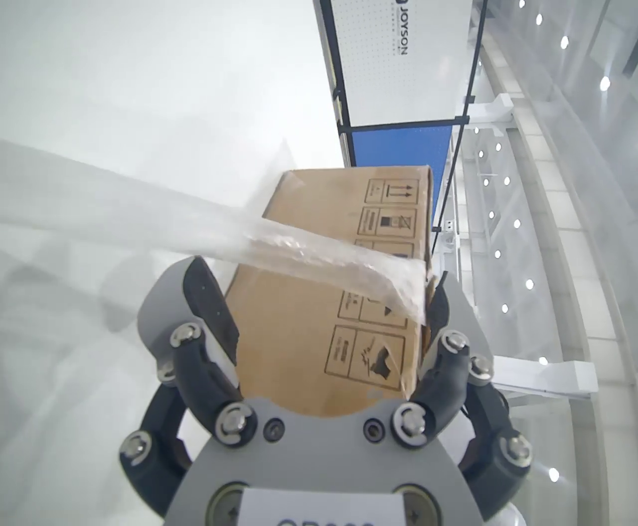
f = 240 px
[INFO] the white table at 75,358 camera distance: 0.11m
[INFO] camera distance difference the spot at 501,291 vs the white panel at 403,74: 4.21m
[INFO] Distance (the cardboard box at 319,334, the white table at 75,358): 0.13m
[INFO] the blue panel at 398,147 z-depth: 2.34m
